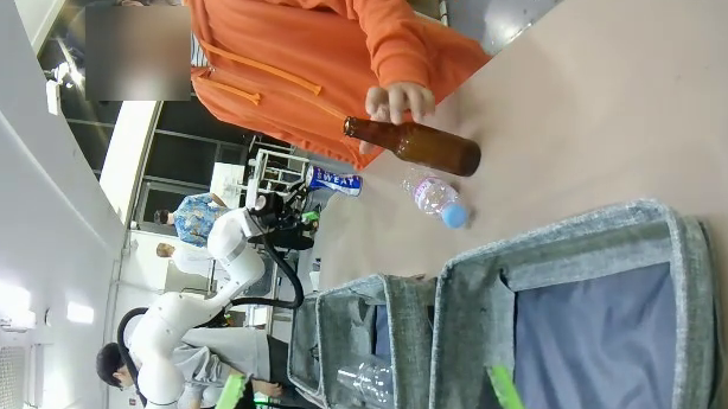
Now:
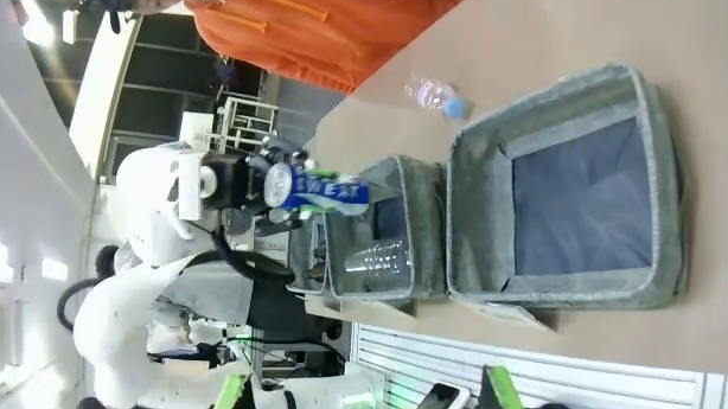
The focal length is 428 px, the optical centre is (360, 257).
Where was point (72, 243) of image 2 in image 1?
[100, 287]
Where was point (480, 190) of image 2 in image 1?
[476, 326]
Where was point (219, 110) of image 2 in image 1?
[251, 162]
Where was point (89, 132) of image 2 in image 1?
[120, 178]
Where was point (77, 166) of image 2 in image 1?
[107, 212]
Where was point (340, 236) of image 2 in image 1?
[335, 340]
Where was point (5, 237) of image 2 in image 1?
[29, 283]
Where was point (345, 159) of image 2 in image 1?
[351, 246]
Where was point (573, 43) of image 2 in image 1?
[596, 144]
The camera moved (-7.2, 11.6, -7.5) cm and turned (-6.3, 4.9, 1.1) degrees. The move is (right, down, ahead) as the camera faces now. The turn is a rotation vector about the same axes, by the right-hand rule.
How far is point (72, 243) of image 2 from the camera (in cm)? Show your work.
In image 1: (100, 287)
Lens distortion: too large to triangulate
Depth by eye ~ 445.9 cm
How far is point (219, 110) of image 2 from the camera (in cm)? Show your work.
In image 1: (251, 162)
Lens distortion: too large to triangulate
Depth by eye ~ 523.3 cm
